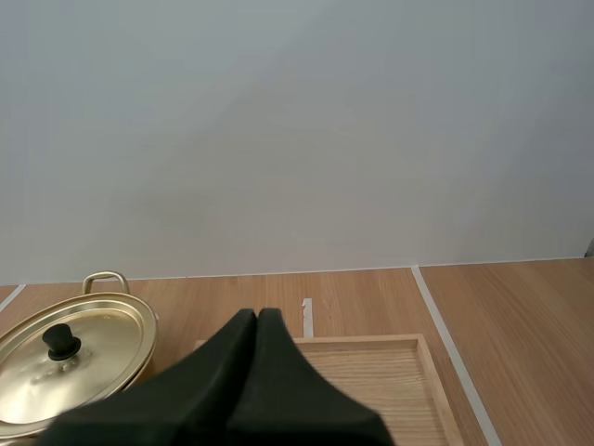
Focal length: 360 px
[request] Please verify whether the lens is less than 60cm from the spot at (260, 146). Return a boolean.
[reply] True
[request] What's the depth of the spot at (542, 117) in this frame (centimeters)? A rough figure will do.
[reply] Approx. 42cm.
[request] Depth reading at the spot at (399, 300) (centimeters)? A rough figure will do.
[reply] Approx. 49cm.
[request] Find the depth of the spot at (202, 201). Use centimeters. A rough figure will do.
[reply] Approx. 48cm.
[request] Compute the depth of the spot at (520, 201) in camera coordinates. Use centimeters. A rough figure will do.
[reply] Approx. 49cm.
